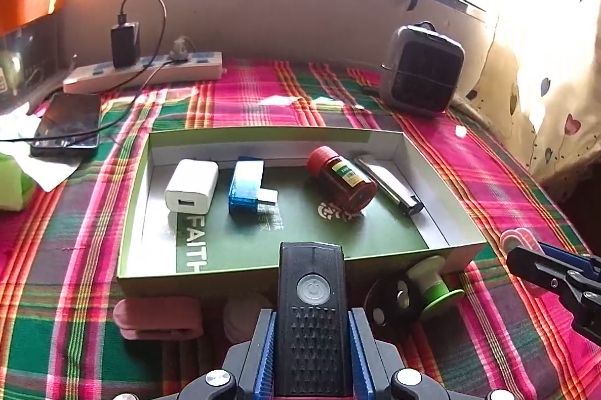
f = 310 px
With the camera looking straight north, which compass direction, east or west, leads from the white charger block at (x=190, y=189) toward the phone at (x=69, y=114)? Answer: west
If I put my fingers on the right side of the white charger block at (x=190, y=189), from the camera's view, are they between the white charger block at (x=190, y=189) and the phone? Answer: no
